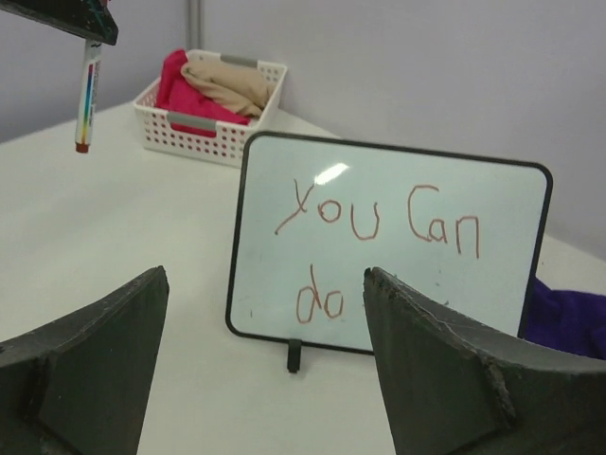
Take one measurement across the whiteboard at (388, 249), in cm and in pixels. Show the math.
Physical size ≈ 29.6 cm
Edge pixels: (235, 232), (535, 267)
Size in pixels = √((535 - 235)² + (267 - 232)²) = 302 px
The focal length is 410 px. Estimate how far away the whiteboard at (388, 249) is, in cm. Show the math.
Depth = focal length × physical size / size in pixels = 410 × 29.6 / 302 = 40.2 cm
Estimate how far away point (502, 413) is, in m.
0.060
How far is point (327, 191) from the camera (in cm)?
40.2
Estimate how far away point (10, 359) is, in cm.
6.8
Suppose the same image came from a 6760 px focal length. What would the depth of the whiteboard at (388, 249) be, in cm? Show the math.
Depth = focal length × physical size / size in pixels = 6760 × 29.6 / 302 = 662.6 cm
